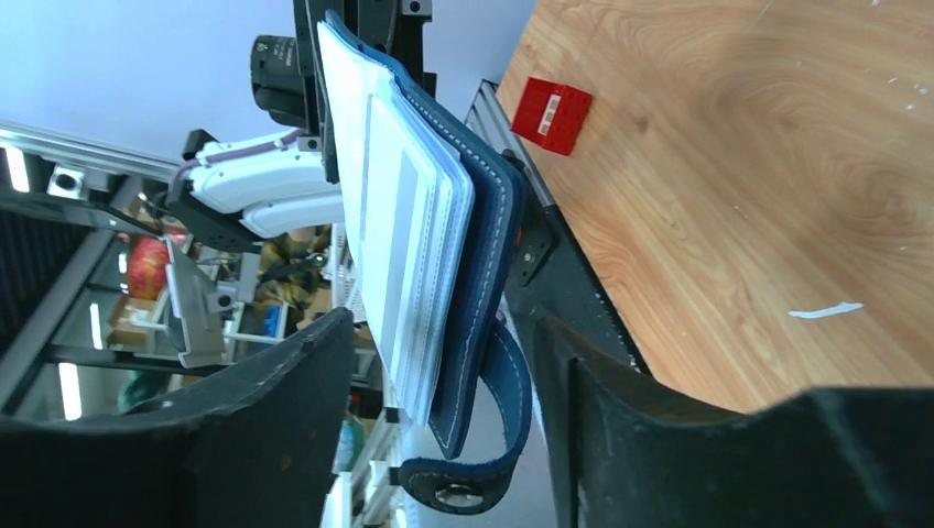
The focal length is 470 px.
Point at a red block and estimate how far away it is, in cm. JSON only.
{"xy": [553, 103], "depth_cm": 47.0}
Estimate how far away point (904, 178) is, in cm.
21.4
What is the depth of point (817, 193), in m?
0.249
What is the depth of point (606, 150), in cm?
42.9
